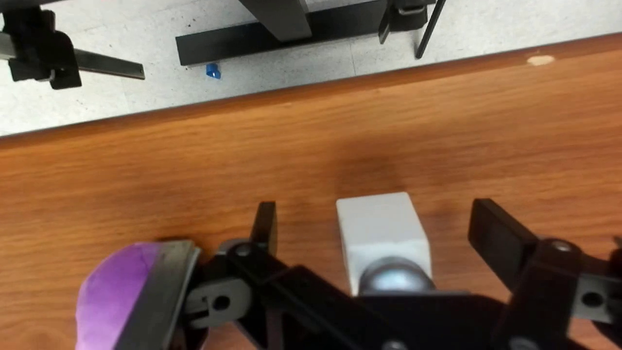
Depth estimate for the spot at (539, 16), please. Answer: 80.2 cm
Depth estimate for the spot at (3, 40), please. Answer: 23.2 cm
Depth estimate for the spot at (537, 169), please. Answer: 17.7 cm
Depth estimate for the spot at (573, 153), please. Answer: 17.4 cm
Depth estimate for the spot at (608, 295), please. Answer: 11.3 cm
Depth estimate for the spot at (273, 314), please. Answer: 9.6 cm
